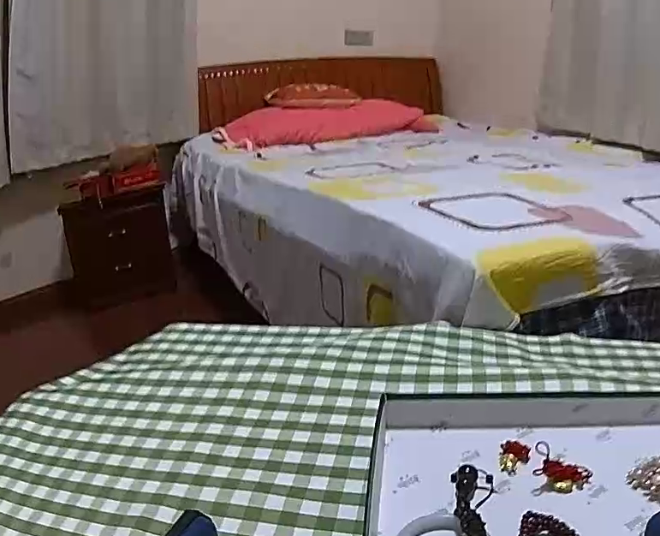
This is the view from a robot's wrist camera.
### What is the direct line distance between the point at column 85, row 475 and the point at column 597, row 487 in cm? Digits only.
44.5

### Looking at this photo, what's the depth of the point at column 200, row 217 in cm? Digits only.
202.4

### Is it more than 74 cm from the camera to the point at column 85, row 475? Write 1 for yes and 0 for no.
0

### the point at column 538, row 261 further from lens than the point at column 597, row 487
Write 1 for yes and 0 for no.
1

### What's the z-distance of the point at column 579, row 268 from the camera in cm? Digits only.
69.9

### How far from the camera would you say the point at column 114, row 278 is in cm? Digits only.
213.6

